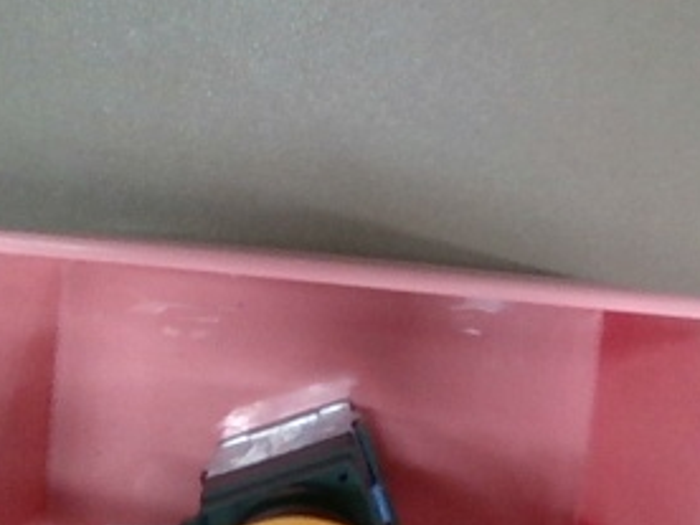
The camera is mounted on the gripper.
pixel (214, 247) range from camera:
23cm
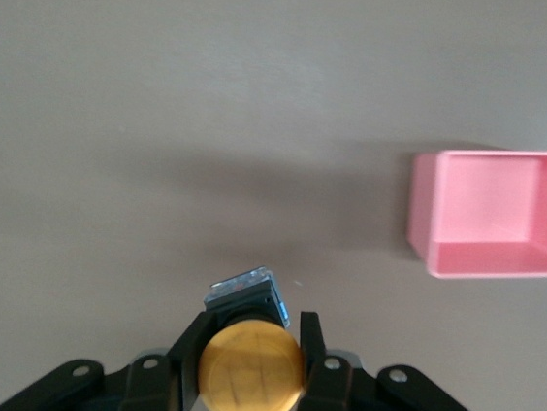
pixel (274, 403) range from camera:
13cm
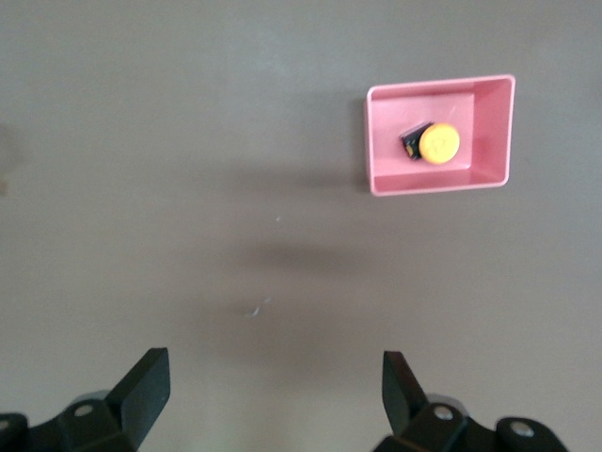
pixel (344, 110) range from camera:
43cm
